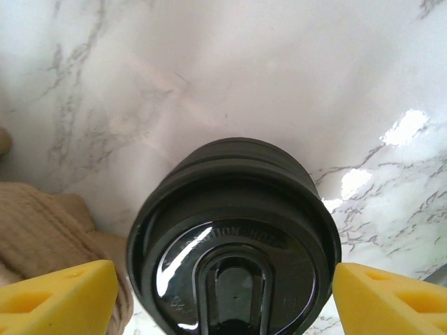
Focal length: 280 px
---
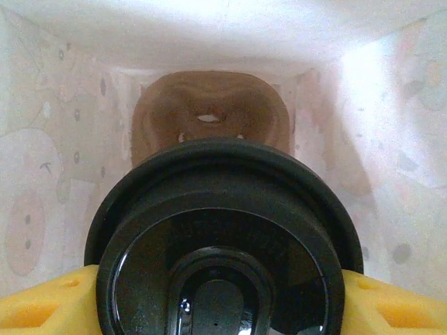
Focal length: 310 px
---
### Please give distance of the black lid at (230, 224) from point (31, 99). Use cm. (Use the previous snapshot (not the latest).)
15.4 centimetres

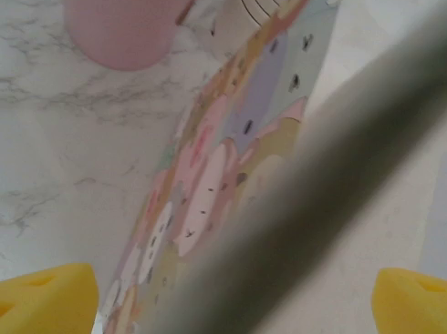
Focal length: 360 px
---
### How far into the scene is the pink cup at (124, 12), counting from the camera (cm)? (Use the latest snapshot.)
24.8 centimetres

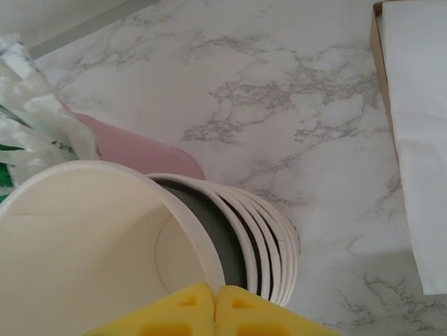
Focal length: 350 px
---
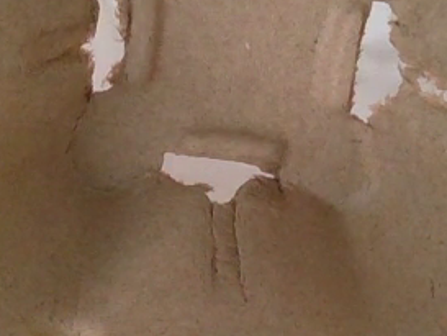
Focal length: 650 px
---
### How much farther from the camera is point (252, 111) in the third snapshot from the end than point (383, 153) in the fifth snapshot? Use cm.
3.0 centimetres

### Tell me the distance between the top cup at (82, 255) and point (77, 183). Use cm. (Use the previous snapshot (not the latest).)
4.4 centimetres

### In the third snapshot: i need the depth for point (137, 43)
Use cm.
29.9 centimetres

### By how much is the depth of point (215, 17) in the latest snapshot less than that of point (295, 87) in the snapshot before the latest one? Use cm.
22.2 centimetres

